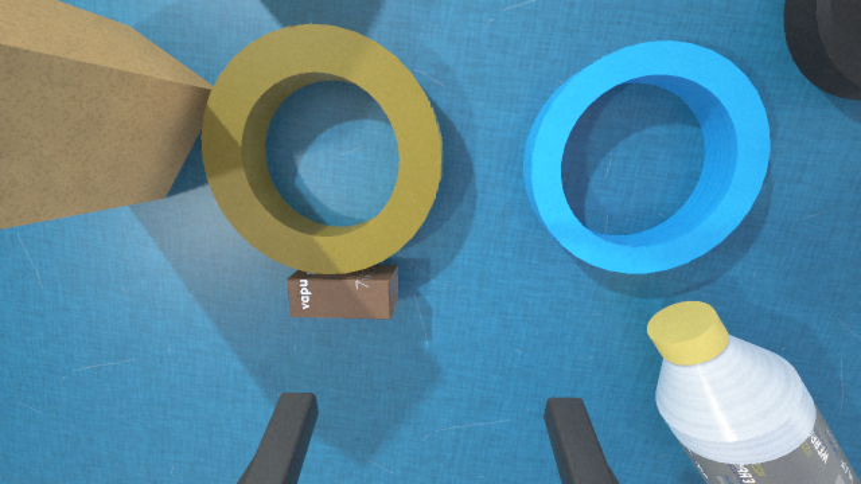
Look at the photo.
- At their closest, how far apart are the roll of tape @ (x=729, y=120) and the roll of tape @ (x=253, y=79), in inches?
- 1.6 in
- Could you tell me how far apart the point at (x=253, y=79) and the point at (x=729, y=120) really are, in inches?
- 8.3 in
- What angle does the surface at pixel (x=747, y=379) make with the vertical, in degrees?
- 52°
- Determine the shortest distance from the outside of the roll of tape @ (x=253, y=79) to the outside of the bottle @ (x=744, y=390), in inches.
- 4.8 in
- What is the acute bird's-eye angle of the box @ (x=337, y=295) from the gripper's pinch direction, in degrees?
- 1°
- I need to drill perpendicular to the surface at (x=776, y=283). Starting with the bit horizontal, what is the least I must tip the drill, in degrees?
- 90°
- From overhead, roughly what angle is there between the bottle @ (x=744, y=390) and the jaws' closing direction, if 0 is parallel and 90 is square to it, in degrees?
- 54°
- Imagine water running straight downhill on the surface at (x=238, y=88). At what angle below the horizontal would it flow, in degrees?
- 0°
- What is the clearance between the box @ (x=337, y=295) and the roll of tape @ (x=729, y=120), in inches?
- 3.1 in
